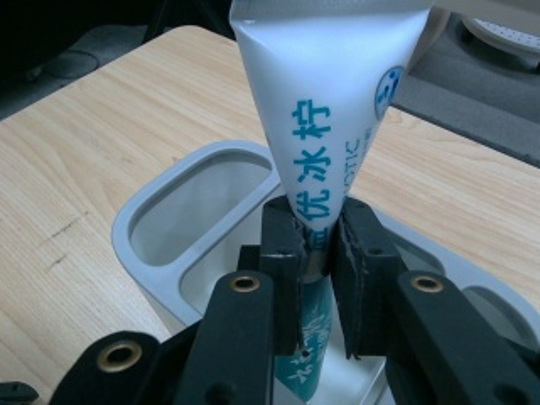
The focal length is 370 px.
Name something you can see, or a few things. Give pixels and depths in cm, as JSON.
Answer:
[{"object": "wooden table", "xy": [17, 169], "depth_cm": 30.4}, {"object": "grey compartmented holder", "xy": [145, 210], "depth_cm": 14.8}, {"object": "white tube", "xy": [329, 102], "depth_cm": 7.4}]

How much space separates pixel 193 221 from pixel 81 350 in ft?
0.378

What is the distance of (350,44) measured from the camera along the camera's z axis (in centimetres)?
6.9

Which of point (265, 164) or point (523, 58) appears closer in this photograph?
point (265, 164)

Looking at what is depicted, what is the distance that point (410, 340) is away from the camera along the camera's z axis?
0.208 feet

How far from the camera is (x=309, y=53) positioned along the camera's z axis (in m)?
0.070

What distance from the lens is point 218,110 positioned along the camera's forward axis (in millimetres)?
356

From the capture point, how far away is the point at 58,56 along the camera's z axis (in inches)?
57.82

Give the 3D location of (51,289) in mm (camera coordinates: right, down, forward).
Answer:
(-141, 56, 240)

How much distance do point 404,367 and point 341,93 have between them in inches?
2.16

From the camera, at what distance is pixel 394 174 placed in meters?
0.308

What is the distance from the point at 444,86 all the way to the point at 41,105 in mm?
1428

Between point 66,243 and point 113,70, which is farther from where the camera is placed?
point 113,70

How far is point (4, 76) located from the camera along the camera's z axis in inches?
48.43

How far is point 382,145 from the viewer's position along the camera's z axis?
0.329 m

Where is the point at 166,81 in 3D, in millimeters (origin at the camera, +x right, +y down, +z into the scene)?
(-108, -125, 383)

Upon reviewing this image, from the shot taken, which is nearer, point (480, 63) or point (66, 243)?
point (66, 243)

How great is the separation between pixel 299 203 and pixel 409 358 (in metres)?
0.041
